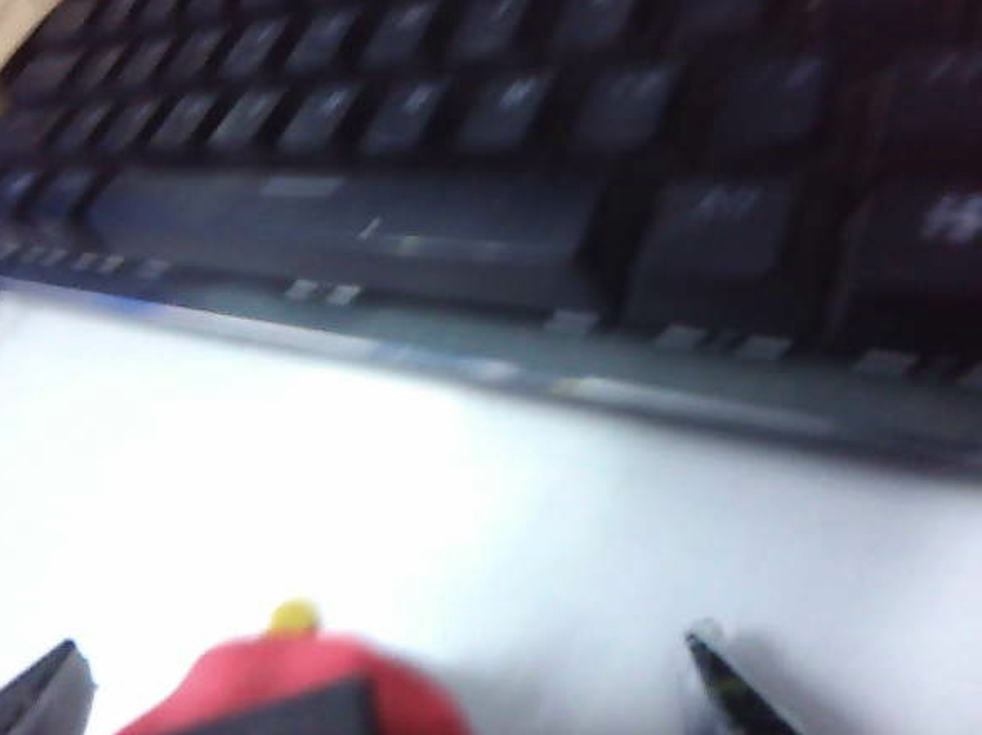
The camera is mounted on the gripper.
Under 0.1 m from my fingertips to the black keyboard at (x=463, y=159)? Write 1 for yes and 0 for no.
1

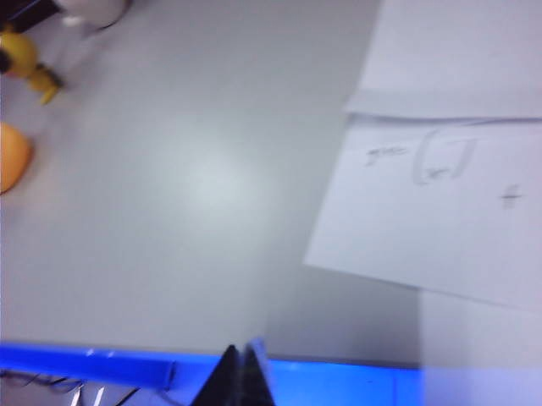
Under 0.061 m from my fingertips to the sheets at (x=449, y=185)? Write 1 for yes and 0 for no.
0

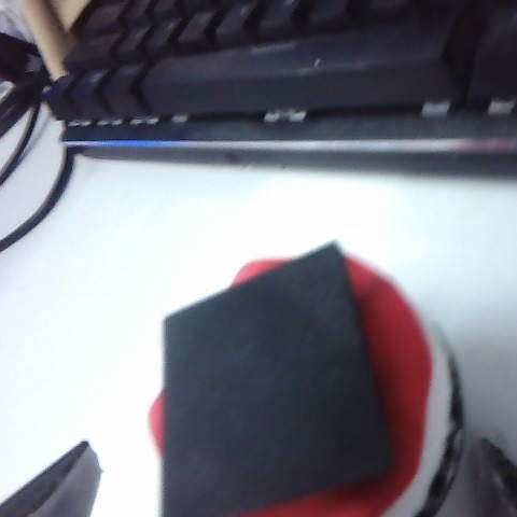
Under 0.015 m from my fingertips to the white doll at (x=410, y=372)? Write 1 for yes and 0 for no.
0

